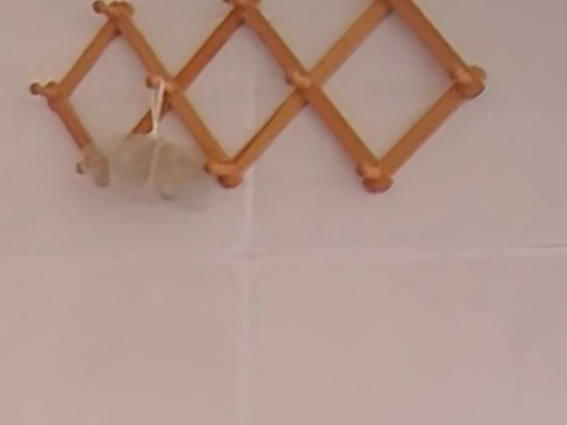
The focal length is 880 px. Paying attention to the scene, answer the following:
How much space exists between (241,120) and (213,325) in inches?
9.83

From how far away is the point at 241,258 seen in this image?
1.049 m

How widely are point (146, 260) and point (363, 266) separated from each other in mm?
276

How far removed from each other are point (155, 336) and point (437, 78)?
1.497 feet

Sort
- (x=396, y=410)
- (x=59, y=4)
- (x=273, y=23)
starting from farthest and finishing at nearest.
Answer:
(x=59, y=4) → (x=273, y=23) → (x=396, y=410)

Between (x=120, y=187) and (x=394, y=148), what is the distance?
0.320m

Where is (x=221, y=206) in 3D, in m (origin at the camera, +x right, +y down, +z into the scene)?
(-0.074, -0.008, 1.062)

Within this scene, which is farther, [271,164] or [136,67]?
[136,67]

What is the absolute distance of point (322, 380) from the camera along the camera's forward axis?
3.291 feet

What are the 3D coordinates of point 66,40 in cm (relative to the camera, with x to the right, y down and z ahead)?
(-28.6, -22.8, 118.0)

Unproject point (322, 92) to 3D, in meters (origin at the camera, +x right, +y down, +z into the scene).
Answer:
(0.045, -0.138, 1.004)

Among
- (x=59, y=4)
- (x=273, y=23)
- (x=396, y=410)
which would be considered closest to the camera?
(x=396, y=410)

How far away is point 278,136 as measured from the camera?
41.21 inches

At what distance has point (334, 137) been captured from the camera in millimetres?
1032

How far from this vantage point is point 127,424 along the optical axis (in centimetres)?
106.4

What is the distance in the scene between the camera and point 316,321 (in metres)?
1.018

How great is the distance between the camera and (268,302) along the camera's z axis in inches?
40.81

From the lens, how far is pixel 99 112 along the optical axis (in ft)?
3.828

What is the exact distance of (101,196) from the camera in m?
1.139

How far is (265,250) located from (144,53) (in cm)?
30.8

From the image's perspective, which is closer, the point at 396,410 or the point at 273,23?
the point at 396,410

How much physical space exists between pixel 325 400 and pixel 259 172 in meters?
0.278

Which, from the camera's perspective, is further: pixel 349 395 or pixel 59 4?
pixel 59 4
